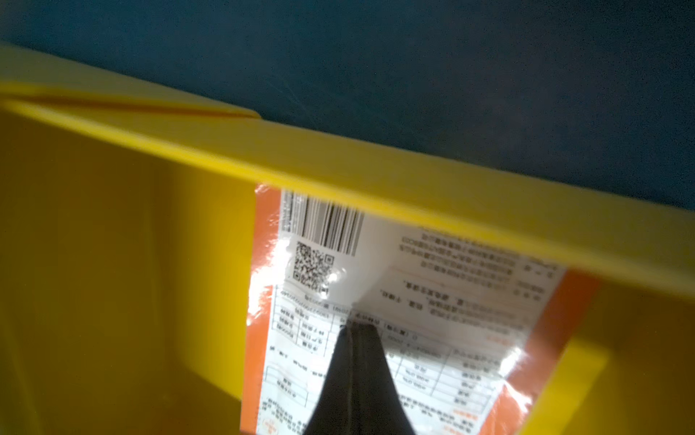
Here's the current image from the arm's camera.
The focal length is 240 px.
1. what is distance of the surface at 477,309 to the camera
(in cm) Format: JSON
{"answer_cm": 7.7}
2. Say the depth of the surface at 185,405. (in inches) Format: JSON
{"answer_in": 6.0}
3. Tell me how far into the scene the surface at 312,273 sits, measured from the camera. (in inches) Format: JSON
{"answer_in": 3.5}
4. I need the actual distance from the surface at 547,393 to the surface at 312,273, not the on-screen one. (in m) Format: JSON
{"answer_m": 0.095}
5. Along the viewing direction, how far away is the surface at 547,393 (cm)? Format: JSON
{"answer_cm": 8.9}
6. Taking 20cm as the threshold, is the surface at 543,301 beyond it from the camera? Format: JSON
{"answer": false}
